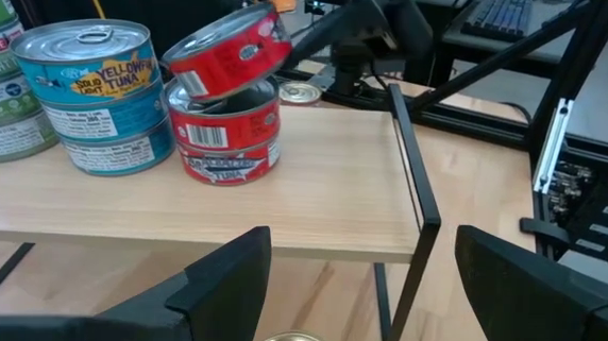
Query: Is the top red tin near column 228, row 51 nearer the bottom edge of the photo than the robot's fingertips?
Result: no
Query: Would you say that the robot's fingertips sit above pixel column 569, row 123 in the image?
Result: no
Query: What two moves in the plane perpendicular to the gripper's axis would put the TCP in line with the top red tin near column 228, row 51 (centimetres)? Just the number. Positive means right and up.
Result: (-7.0, 6.0)
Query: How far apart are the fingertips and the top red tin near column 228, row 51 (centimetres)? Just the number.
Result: 15.5
